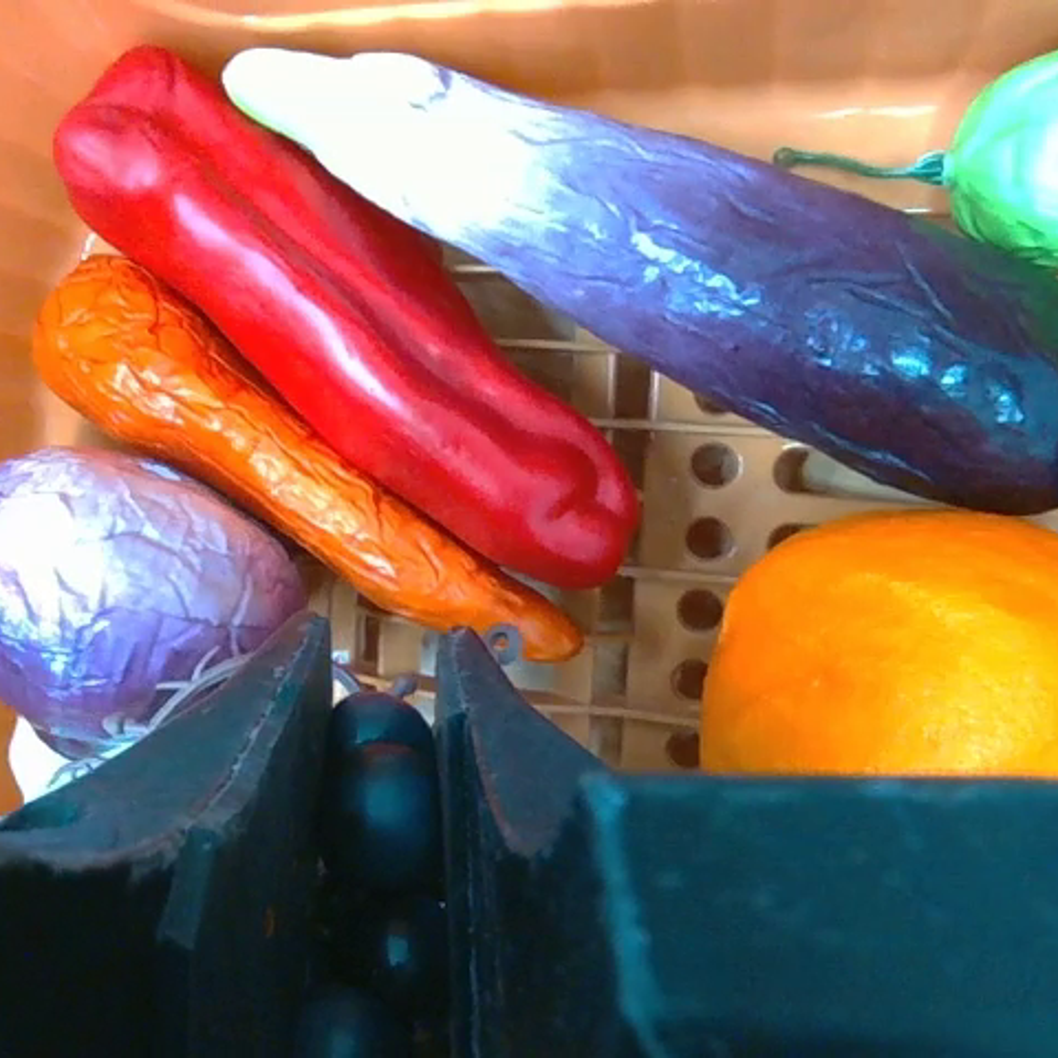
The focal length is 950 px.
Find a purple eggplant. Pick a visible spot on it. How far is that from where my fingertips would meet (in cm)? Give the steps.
Where the fingertips would meet: at (382, 638), depth ≈ 14.9 cm
Purple eggplant: at (860, 329), depth ≈ 15.2 cm
Ahead = object depth - fingertip depth = 15.2 - 14.9 = 0.3 cm
Right of the fingertips ≈ 7.7 cm
Down from the fingertips ≈ -4.9 cm
Straight-line distance = √(ahead² + right² + down²) = √(0.3² + 7.7² + (-4.9)²) = 9.1 cm
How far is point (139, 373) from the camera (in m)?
0.198
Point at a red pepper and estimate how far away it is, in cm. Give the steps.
Position in the image: (316, 281)
Opposite edges: (95, 84), (619, 559)
Size in pixels = √((619 - 95)² + (559 - 84)²) = 707 px
Real size ≈ 13.6 cm
Depth = focal length · real size / size in pixels = 950 · 13.6 / 707 = 18.3 cm
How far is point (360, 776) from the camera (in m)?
0.122
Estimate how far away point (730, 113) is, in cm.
19.4
